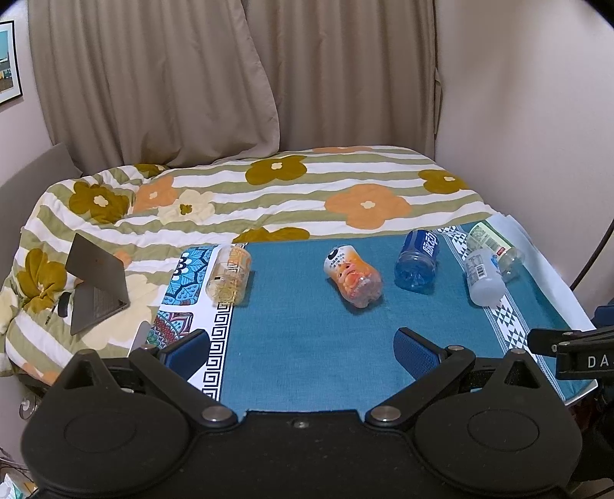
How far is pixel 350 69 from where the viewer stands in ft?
3.938

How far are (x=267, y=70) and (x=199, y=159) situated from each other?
0.612m

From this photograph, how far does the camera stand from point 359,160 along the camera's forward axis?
1.197m

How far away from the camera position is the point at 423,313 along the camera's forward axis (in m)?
0.391

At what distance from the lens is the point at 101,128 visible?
3.795 feet

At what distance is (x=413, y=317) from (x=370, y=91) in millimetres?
1351

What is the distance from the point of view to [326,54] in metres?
1.129

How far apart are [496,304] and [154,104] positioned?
64.33 inches

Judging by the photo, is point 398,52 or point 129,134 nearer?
point 398,52

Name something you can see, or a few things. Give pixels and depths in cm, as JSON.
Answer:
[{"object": "grey half-open laptop", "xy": [96, 282], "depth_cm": 62.7}, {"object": "floral striped quilt", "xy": [307, 192], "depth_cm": 103.1}]

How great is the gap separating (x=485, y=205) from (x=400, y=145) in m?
0.803

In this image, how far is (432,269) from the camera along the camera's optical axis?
1.270 feet

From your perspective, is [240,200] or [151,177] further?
[151,177]

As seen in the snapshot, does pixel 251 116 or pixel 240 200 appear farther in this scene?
pixel 251 116

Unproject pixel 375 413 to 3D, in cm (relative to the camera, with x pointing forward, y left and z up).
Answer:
(6.0, -1.7, -3.5)

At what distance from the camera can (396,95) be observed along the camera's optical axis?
129.5cm

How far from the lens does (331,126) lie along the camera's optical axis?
55.56 inches

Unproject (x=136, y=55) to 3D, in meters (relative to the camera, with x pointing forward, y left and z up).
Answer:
(0.959, 0.829, 1.058)
